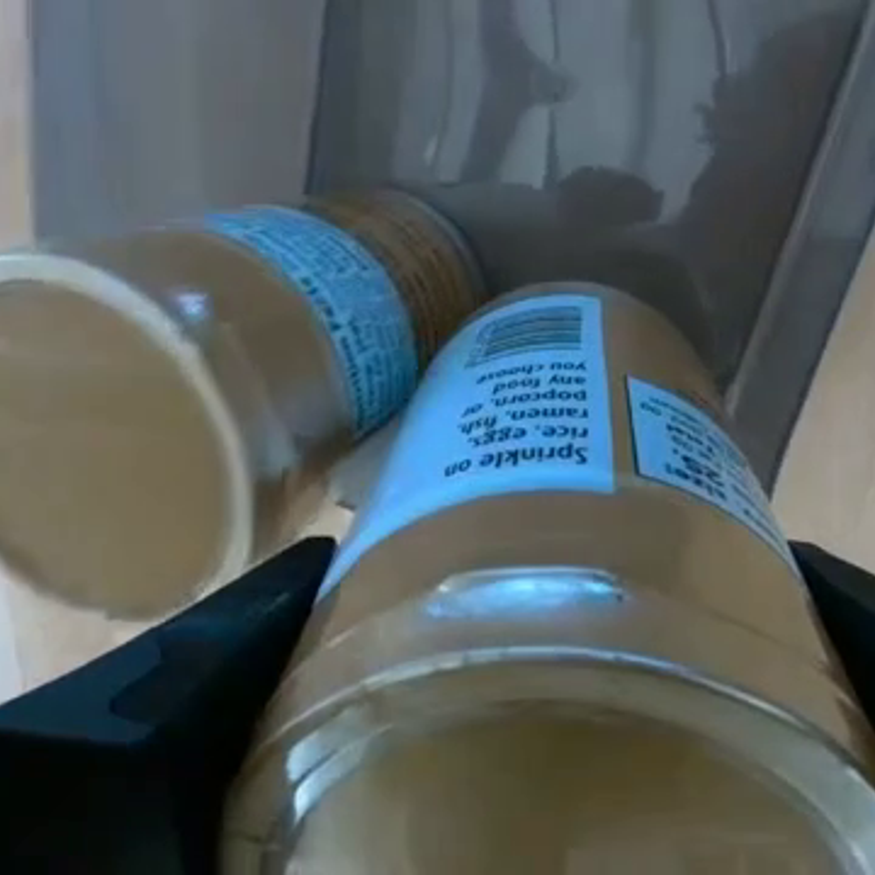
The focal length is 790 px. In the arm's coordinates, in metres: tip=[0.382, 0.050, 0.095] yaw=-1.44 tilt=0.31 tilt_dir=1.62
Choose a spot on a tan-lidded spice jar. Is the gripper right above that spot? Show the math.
Tan-lidded spice jar: at (555, 606)
Where the gripper would land: (556, 583)
Error right in the image ≈ 0.009 m
Error up in the image ≈ 0.021 m (measured parallel to the ground, though from here the point appears below the landing spot)
Image right, in the arm's axes = (cos(yaw), sin(yaw)) = (cos(-1.44), sin(-1.44)) = (0.130, -0.991)
Image up, in the arm's axes = (-sin(yaw), cos(yaw)) = (0.991, 0.130)
Move = error right · image right + error up · image up = 0.009 · (0.130, -0.991) + 0.021 · (0.991, 0.130) = (0.022, -0.006) m
Goal = tip + move = (0.382, 0.050) + (0.022, -0.006) = (0.404, 0.044) m
Length of the move = √(0.022² + (-0.006)²) = 0.023 m
Lined up (within 0.02 m)? 0.023 ≥ 0.02, so no
